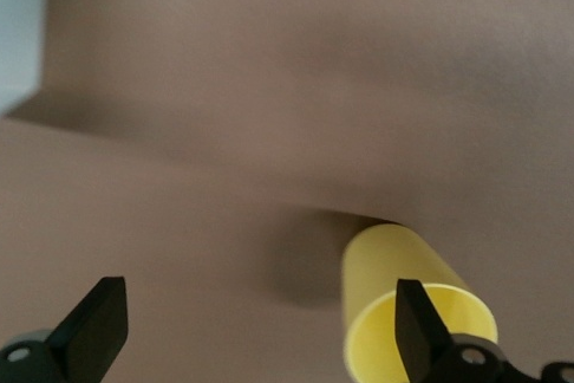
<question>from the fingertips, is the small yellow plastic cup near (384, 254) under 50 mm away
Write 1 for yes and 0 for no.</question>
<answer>0</answer>
